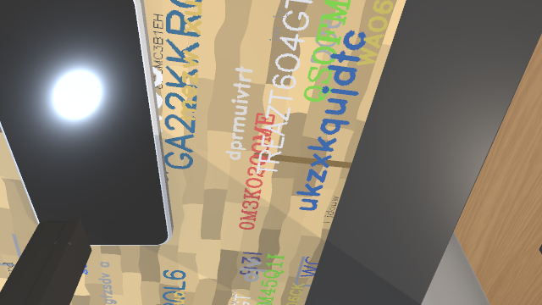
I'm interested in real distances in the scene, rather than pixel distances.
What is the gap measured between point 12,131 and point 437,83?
0.19m

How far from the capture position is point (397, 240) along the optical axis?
0.26 m

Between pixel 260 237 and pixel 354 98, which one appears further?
pixel 260 237

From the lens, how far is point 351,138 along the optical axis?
0.21 meters

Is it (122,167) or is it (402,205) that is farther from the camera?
(402,205)

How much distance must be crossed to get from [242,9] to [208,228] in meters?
0.13

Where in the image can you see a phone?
[85,117]

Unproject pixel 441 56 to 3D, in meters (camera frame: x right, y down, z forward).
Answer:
(0.075, -0.042, 0.191)

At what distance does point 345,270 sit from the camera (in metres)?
0.28

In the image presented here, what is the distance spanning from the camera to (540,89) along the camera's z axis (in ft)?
3.58

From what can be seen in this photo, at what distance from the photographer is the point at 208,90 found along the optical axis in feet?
0.64

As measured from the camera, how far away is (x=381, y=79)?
19.7 centimetres

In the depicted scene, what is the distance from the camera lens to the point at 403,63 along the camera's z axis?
19.3 centimetres

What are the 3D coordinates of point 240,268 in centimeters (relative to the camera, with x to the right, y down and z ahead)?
(-1.9, 7.1, 26.9)

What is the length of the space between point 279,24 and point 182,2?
39 millimetres

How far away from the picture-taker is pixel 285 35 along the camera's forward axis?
0.18 metres

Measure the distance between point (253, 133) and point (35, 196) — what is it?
114mm

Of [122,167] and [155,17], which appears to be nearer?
[155,17]
